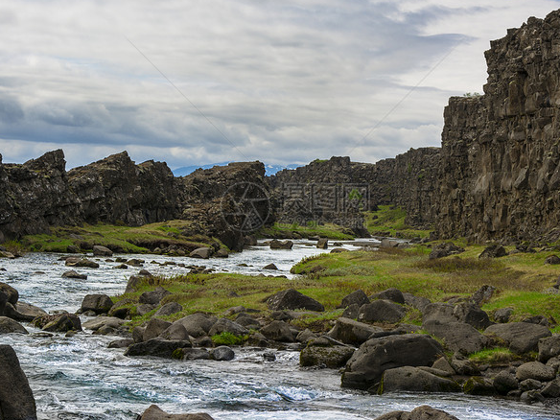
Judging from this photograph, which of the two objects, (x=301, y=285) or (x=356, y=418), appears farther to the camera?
(x=301, y=285)

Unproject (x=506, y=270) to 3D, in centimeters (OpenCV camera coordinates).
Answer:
(1721, 462, 4975)

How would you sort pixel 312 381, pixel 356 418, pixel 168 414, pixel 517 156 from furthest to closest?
pixel 517 156, pixel 312 381, pixel 356 418, pixel 168 414

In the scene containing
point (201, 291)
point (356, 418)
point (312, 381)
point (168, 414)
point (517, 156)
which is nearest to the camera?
point (168, 414)

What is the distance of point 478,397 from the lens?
1979 centimetres

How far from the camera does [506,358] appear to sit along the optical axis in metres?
23.1

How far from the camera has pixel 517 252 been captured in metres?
60.1

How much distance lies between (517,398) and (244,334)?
12850mm

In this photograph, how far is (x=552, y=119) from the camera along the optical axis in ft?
226

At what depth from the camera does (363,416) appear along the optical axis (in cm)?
1766

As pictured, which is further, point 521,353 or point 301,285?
point 301,285

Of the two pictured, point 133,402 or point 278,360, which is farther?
point 278,360

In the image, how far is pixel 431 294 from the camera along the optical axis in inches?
1525

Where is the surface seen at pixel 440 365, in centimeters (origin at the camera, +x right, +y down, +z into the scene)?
(531, 515, 2174)

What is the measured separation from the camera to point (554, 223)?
65.4 m

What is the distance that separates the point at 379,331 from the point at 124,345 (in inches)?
419

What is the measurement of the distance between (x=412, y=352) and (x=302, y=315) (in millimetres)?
11630

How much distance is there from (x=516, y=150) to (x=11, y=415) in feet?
232

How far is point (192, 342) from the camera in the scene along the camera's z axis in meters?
27.6

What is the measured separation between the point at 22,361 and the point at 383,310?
15.5 m

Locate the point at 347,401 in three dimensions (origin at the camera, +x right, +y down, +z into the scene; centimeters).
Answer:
(200, 564, 1946)

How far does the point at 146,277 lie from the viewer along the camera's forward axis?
51.3 meters

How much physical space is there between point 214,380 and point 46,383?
5274mm
